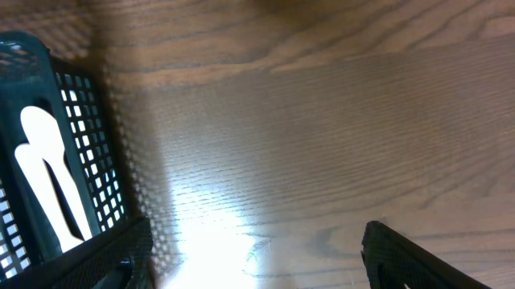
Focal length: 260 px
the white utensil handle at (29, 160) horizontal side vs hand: left
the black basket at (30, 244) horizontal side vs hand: left
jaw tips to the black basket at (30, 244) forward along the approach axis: 12.2cm
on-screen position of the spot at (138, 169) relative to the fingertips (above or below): above
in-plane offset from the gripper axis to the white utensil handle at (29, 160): 21.9cm left, 4.7cm down
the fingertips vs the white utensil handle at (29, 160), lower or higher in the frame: lower
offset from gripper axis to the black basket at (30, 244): 22.7cm left, 13.1cm down
